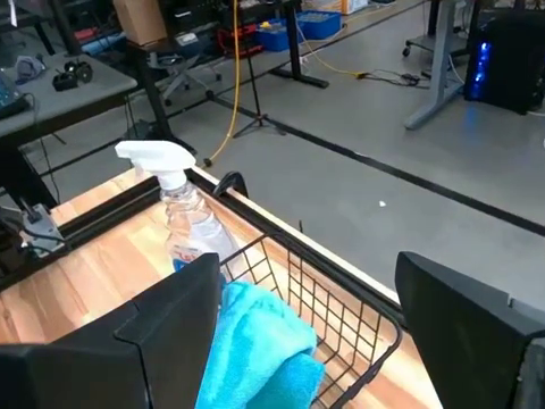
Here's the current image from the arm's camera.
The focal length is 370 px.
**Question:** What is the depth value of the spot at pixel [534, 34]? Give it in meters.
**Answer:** 2.41 m

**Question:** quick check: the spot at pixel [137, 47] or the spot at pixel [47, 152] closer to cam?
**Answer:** the spot at pixel [137, 47]

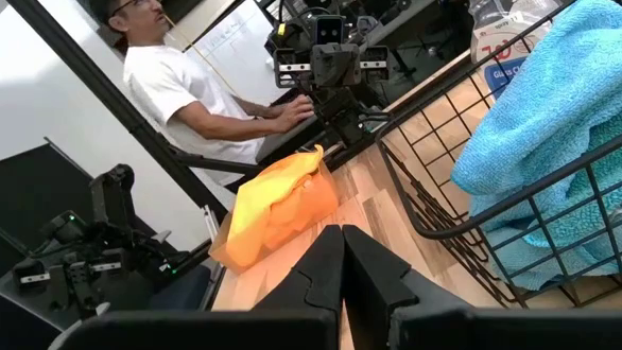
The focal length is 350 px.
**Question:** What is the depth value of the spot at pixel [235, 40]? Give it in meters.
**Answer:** 3.46 m

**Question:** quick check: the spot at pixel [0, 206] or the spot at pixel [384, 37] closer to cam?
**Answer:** the spot at pixel [384, 37]

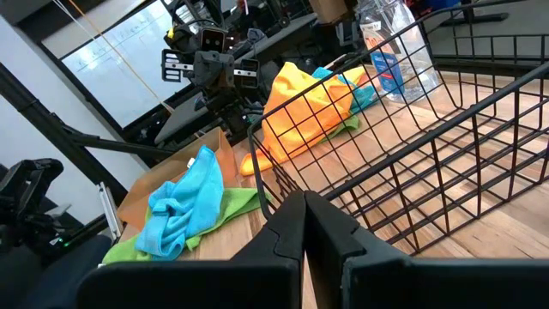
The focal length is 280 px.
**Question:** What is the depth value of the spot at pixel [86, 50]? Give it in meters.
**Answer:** 3.13 m

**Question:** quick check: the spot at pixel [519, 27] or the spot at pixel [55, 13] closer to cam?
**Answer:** the spot at pixel [519, 27]

